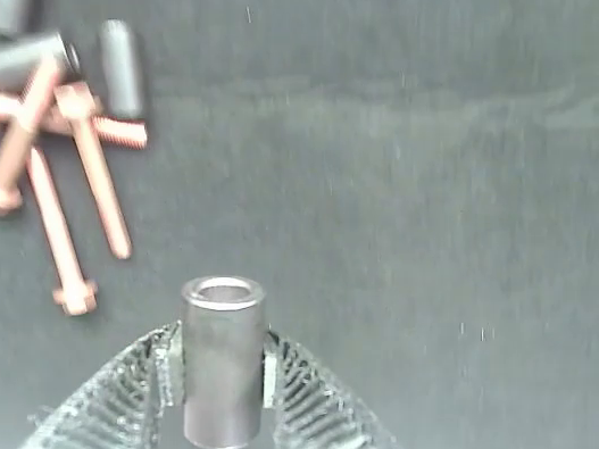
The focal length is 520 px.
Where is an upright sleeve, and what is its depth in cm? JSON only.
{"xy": [223, 395], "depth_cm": 11.7}
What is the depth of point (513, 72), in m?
0.228
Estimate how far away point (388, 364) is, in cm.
26.0
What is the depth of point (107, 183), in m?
0.241
